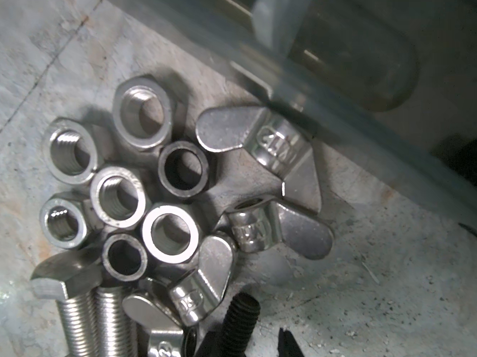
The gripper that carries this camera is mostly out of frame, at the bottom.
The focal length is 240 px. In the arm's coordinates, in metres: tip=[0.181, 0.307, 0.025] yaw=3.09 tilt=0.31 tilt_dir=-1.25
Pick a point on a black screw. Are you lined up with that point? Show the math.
Black screw: pixel (241, 317)
Going straight down, the gripper lands at: (245, 334)
Gap right in the picture ≈ -0.002 m
Gap up in the picture ≈ 0.006 m
Picture right, in the arm's axes = (cos(yaw), sin(yaw)) = (cos(3.09), sin(3.09)) = (-0.999, 0.052)
Picture up, in the arm's axes = (-sin(yaw), cos(yaw)) = (-0.052, -0.999)
Move = gap right · picture right + gap up · picture up = -0.002 · (-0.999, 0.052) + 0.006 · (-0.052, -0.999) = (0.002, -0.006) m
Goal = tip + move = (0.181, 0.307) + (0.002, -0.006) = (0.183, 0.301) m
Distance to move = √(0.002² + (-0.006)²) = 0.006 m
Lined up (within 0.02 m)? 0.006 < 0.02, so yes
